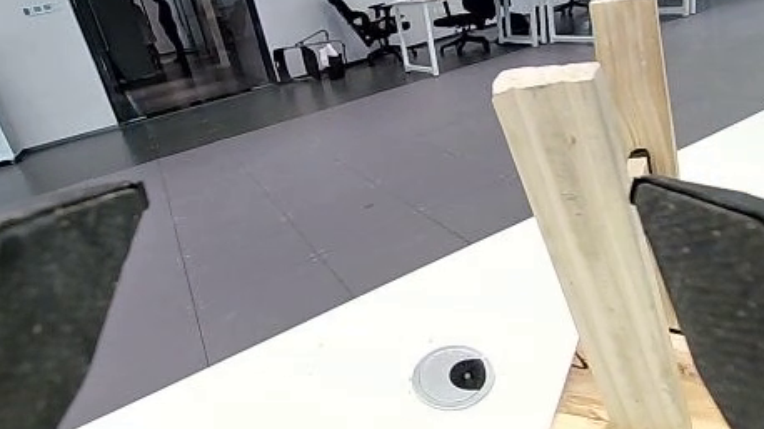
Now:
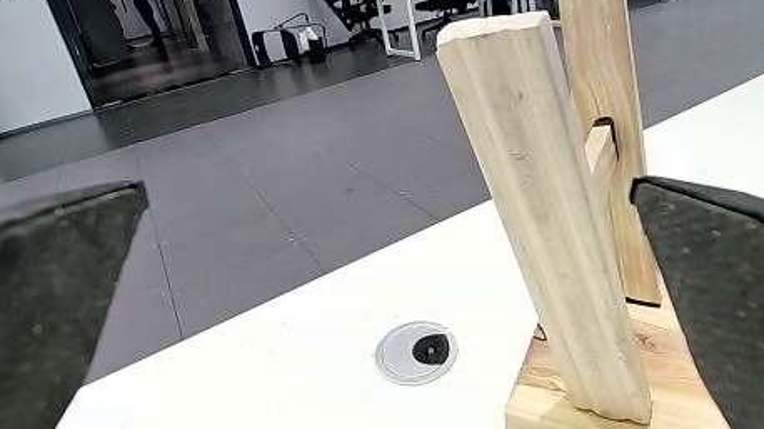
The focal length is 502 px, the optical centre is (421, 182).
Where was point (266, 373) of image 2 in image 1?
[306, 394]
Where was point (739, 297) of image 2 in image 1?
on the gripper
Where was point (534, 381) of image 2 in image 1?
[575, 410]
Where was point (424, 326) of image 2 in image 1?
[460, 350]
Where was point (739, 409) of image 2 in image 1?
on the gripper
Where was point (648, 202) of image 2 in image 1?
on the gripper
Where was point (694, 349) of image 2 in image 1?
on the gripper
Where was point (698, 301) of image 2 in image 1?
on the gripper
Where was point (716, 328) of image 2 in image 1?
on the gripper
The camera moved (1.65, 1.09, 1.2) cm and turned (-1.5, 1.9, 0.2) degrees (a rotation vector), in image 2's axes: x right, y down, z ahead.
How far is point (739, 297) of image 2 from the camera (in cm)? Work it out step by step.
In image 1: it moves with the camera, so can't triangulate
Depth by eye ≈ 6.9 cm
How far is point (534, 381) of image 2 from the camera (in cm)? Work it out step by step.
In image 1: (575, 410)
Lens distortion: small
Corrected for the turn = (575, 410) rotated by (1.5, -1.9, -0.2) degrees = (556, 392)
Parallax in x = 556 - 534 = 22 px
Pixels from centre = 556 - 421 = 135 px
Depth = (focal length * move right - pixels from centre * move ahead) / parallax = (502 * 1.65 - 135 * 1.2) / 22 = (828.3 - 162) / 22 = 666.3 / 22 = 30.3 cm
